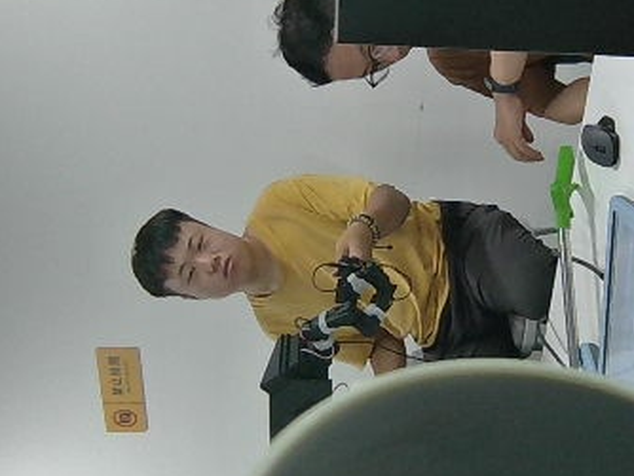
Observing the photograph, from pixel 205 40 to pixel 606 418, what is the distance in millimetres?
2628

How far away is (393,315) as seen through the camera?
217.0cm

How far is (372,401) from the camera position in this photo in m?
0.16

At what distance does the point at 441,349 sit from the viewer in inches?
86.01

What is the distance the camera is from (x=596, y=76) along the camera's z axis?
4.568 ft

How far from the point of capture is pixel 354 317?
5.291 feet

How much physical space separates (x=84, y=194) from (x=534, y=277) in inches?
64.52

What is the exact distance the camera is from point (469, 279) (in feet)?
6.66

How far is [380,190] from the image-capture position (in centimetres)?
209.8

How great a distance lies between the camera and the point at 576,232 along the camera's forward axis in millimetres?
1523

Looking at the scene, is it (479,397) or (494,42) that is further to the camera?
(494,42)

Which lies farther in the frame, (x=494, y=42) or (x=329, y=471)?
(x=494, y=42)

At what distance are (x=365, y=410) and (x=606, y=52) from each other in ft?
2.15

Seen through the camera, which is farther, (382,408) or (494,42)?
(494,42)

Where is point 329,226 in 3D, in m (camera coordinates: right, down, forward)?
(0.032, -0.028, 2.163)

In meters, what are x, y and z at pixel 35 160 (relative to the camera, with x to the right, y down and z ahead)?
(-0.873, -0.247, 2.857)

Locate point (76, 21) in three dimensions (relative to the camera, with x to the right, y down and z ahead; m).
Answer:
(-0.702, -0.641, 2.659)

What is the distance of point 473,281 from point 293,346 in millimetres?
523

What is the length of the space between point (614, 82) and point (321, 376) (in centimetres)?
78.1

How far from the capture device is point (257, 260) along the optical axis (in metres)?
2.12

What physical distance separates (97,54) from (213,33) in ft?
1.15
